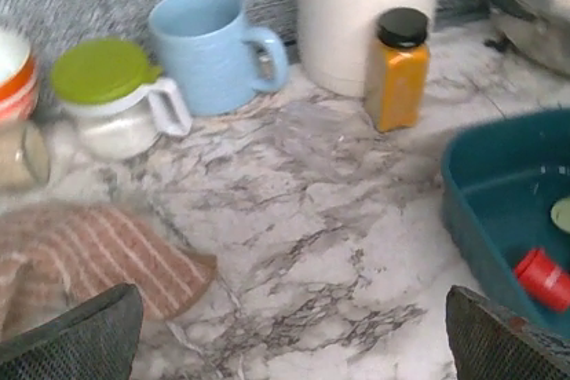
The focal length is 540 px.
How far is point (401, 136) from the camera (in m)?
0.513
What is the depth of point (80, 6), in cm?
53.6
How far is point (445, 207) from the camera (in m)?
0.425
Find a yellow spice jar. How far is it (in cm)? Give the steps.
Position in the image: (399, 50)
Opposite edges: (386, 131), (408, 9)
Size in the image = sqrt((408 - 386)^2 + (131 - 9)^2) = 124 px
True size: about 11.0 cm
Distance from the camera = focal length * true size / size in the image = 540 * 11.0 / 124 = 47.9 cm
